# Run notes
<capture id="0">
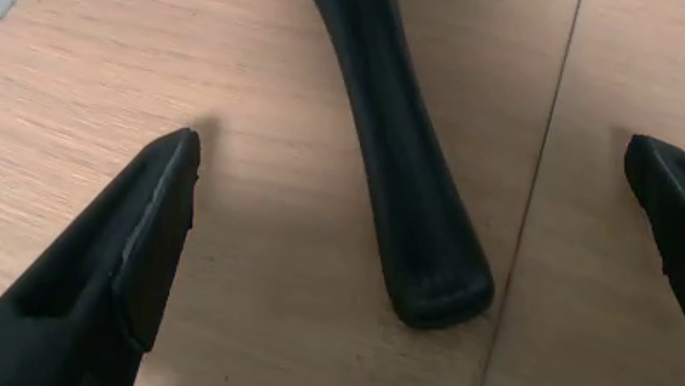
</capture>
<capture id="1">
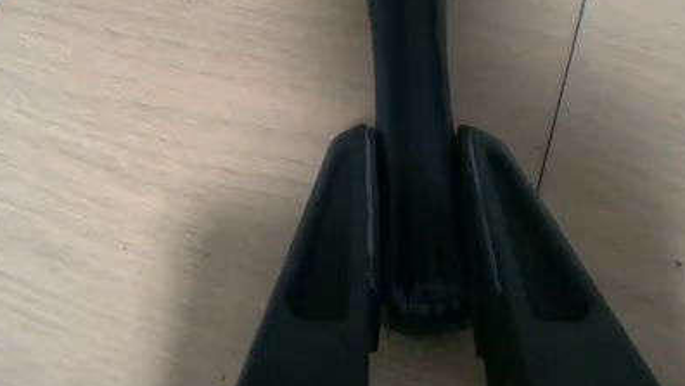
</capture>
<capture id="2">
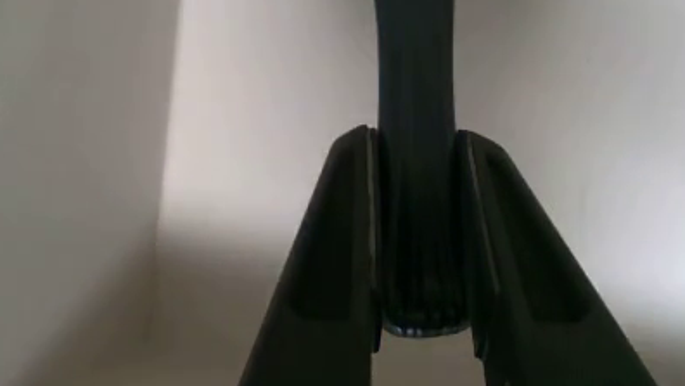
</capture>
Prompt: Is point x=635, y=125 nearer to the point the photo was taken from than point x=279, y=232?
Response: yep

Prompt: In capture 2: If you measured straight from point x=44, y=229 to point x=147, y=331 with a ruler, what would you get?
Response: Estimated: 110 millimetres.

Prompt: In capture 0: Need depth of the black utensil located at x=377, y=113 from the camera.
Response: Roughly 141 millimetres from the viewpoint.

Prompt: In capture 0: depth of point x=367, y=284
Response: Depth: 140 millimetres.

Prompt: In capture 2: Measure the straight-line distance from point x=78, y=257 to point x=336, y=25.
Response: approx 149 millimetres

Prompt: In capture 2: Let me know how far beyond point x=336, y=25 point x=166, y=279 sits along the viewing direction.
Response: Depth difference is 58 millimetres.

